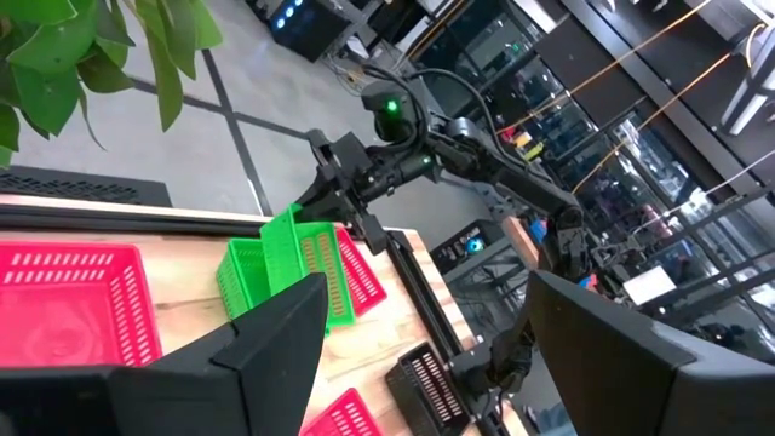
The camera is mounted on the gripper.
Input: Gust hitting the green basket at 244,280 on its centre-facing side: would it move right or left in the photo?
Output: Left
Input: Which half of the photo would a careless crop have to discard to lose the part of the green basket at 244,280, right or left?
Output: Left
